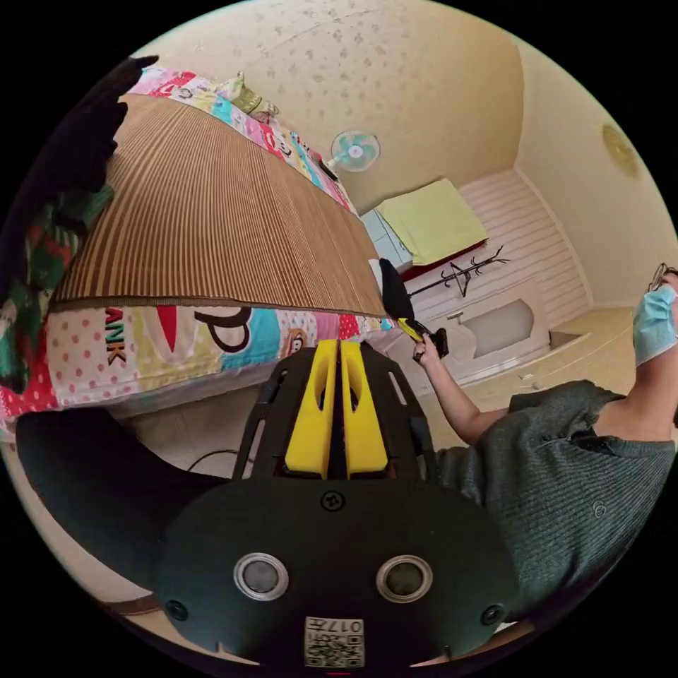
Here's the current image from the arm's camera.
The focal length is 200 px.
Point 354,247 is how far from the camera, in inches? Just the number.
43.6

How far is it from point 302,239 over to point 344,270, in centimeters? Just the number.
25.2

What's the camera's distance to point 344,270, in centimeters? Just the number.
84.8

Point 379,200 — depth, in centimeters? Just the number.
235.9

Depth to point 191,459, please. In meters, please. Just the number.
0.695

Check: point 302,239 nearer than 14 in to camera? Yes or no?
no

